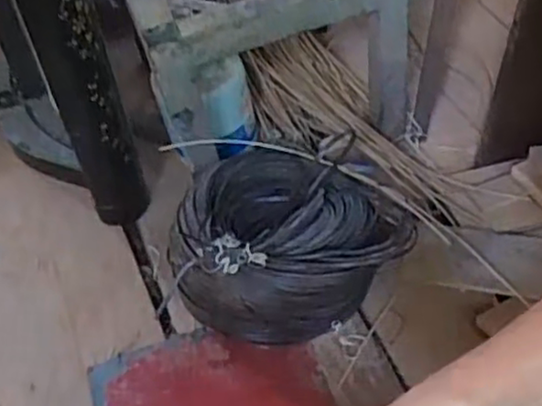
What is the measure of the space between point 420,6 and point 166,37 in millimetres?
608

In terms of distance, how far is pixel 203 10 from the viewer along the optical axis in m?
0.968

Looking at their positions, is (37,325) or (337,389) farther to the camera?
(37,325)

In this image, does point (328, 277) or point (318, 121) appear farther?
point (318, 121)

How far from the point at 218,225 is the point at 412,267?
0.281 metres

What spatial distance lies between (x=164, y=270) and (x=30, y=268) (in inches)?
8.49

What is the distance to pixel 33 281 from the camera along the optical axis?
1.114 metres

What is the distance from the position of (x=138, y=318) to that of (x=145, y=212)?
0.219 m

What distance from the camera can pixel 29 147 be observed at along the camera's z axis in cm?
125.6

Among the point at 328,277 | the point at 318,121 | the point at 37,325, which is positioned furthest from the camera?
the point at 318,121

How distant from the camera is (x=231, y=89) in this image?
1116 mm

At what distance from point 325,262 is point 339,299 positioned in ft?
0.290

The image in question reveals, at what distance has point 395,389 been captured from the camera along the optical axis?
3.158 ft

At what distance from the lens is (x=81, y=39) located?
0.923 metres

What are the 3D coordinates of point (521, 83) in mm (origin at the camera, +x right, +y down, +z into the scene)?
(379, -180, 1016)

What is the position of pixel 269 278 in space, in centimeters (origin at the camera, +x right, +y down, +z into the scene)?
(0.0, 10.1, 91.9)

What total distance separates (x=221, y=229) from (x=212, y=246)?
1.44 inches

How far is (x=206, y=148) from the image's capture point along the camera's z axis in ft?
3.513

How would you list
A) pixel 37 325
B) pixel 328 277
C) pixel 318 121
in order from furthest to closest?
pixel 318 121 > pixel 37 325 > pixel 328 277

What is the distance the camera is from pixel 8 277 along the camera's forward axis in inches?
44.37

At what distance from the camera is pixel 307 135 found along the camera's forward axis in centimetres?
116.4

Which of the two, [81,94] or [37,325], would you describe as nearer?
[81,94]

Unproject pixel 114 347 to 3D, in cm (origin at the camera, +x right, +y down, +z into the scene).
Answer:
(-22.6, 21.3, 103.4)
